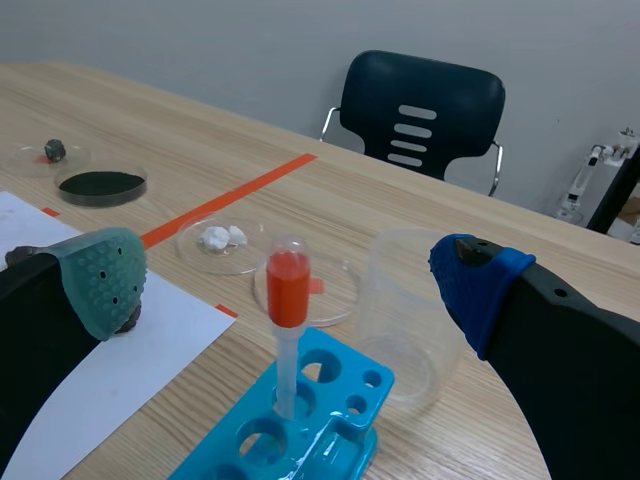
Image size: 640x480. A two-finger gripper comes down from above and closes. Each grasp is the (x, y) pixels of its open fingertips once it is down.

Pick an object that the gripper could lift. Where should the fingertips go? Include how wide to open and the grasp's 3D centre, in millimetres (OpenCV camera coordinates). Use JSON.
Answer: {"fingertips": [[200, 255], [243, 230]], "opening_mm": 57, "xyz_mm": [-96, 4, 364]}

